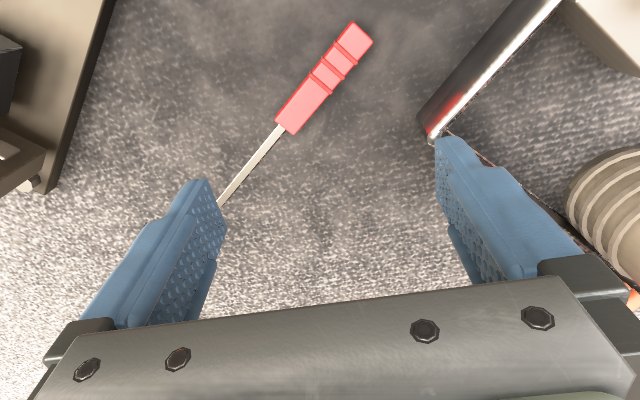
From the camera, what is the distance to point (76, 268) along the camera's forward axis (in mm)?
413

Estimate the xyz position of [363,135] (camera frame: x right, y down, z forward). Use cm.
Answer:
(3.9, -5.9, 32.3)

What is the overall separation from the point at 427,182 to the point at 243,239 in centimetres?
20.2

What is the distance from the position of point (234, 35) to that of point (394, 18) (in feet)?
0.409

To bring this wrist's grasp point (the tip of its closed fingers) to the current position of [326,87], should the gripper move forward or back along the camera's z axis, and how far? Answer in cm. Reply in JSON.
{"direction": "forward", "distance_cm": 13.4}

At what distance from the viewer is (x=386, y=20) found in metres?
0.273

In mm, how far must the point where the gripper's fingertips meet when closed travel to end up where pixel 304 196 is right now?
205

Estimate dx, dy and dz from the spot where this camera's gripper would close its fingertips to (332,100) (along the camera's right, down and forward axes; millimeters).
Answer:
(10, -80, 152)

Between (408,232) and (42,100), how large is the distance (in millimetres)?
354

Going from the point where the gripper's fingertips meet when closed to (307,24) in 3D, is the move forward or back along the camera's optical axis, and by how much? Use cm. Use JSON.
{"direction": "forward", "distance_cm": 12.1}

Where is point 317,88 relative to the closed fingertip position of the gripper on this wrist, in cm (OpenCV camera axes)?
(-0.3, -8.5, 13.6)

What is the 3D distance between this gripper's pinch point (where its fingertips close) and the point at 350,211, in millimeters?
217

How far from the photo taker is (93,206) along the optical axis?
36.6 cm

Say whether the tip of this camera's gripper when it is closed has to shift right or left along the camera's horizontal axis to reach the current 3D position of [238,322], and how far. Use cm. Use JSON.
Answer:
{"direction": "left", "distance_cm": 1.7}

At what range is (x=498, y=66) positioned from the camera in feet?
0.808

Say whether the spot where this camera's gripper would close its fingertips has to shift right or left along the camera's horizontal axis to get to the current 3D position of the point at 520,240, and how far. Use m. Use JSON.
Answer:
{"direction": "right", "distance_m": 0.047}

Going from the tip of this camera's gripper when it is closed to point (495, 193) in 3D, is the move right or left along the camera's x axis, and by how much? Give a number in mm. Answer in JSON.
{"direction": "right", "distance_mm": 49}

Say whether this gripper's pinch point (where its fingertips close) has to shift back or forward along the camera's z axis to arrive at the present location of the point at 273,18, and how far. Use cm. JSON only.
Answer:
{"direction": "forward", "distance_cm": 11.9}

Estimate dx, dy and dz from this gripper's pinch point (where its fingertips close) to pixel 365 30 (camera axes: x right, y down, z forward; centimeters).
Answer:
(3.4, -12.6, 12.3)

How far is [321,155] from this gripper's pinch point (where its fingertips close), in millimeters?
184
